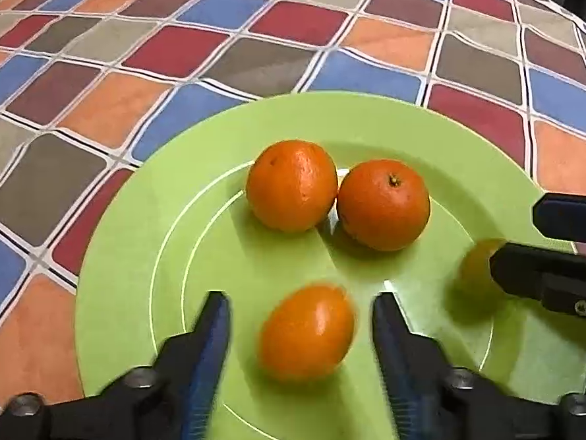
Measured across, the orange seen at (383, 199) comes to 3.9 cm.
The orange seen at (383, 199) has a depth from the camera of 16.0 cm.
